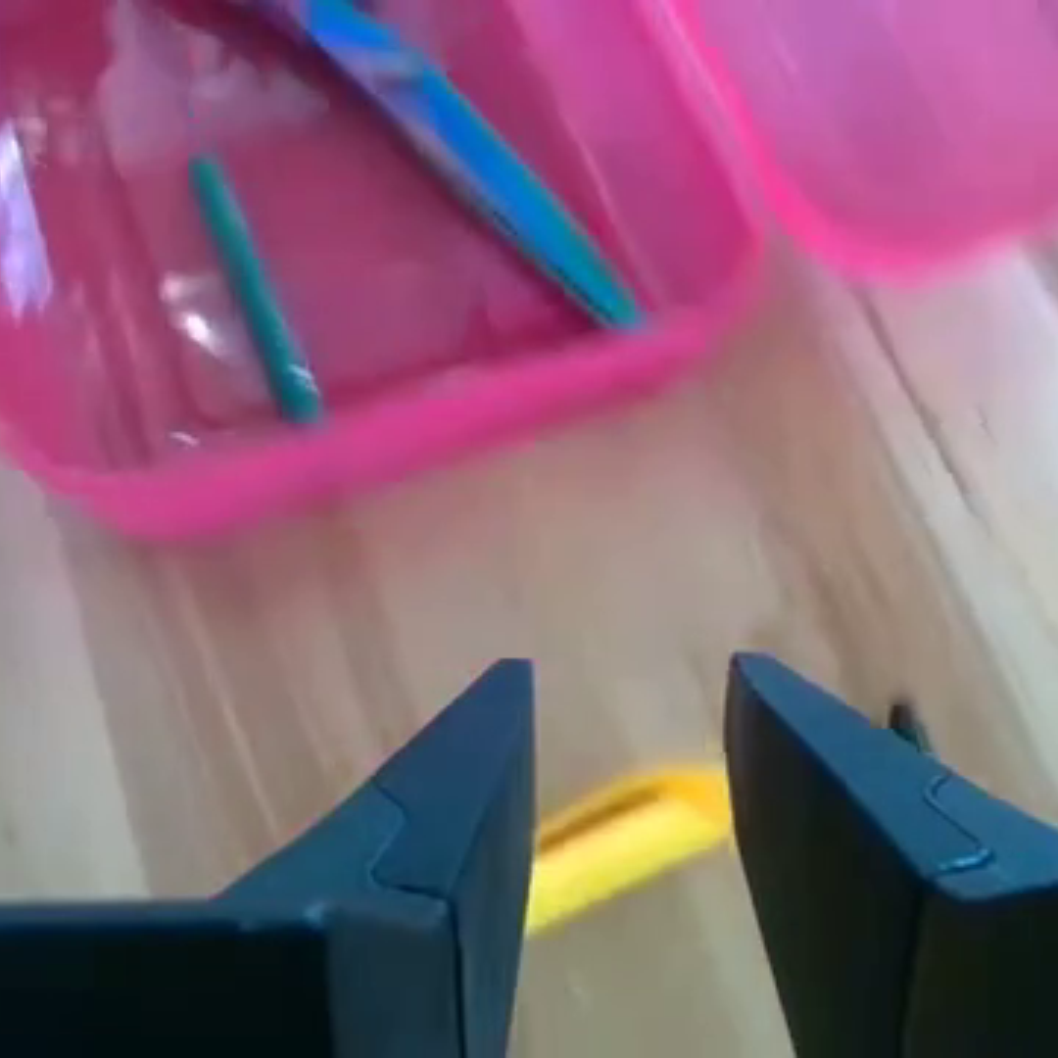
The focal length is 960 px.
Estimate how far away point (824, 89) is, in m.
0.236
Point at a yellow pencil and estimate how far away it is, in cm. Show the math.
Pixel: (612, 839)
Edges: (598, 792), (641, 886)
Span in the image = sqrt((641 - 598)^2 + (886 - 792)^2) = 103 px
True span ≈ 1.8 cm
Depth = focal length * true span / span in the image = 960 * 1.8 / 103 = 16.8 cm
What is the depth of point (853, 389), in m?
0.208
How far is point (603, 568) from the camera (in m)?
0.189
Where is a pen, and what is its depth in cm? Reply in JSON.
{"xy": [251, 286], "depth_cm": 19.7}
